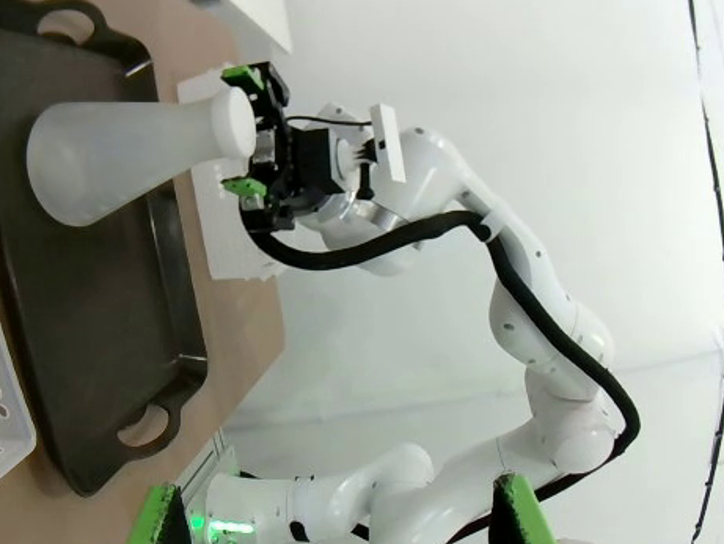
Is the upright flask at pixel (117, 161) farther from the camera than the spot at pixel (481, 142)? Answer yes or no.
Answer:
No.
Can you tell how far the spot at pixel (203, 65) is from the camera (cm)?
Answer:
Looks like 81.1cm.
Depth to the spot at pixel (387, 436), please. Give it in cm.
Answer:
Estimated at 179.2cm.
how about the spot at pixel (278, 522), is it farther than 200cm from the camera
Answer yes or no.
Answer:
No.
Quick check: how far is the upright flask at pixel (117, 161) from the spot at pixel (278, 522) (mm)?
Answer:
The distance is about 738mm.
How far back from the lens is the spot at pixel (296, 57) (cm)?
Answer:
Somewhere near 160.2cm.
